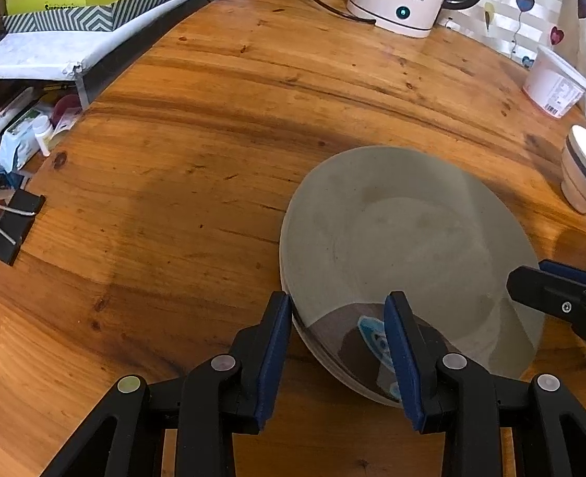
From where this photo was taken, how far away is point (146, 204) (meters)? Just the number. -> 0.174
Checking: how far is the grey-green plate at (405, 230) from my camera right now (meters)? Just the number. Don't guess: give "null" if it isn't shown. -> 0.153
